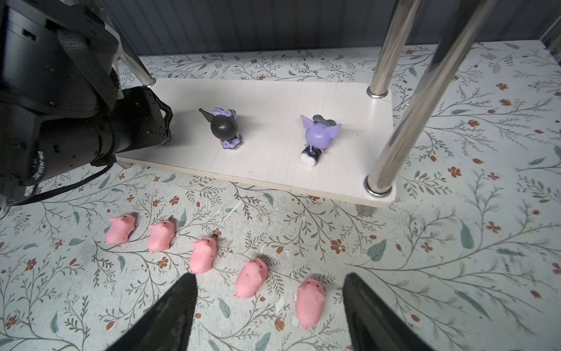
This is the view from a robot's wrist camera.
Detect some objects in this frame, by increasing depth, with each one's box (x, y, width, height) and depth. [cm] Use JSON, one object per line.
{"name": "pink pig toy", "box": [296, 278, 29, 52], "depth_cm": 22.4}
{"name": "purple figurine", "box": [300, 115, 42, 51], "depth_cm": 24.4}
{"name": "pink pig toy", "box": [235, 258, 33, 40], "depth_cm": 24.6}
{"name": "black and purple figurine", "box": [199, 108, 42, 42], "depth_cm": 25.8}
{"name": "pink pig toy", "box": [190, 237, 27, 37], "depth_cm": 27.1}
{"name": "pink pig toy", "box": [148, 220, 27, 33], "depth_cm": 29.5}
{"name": "pink pig toy", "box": [106, 214, 30, 31], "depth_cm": 31.1}

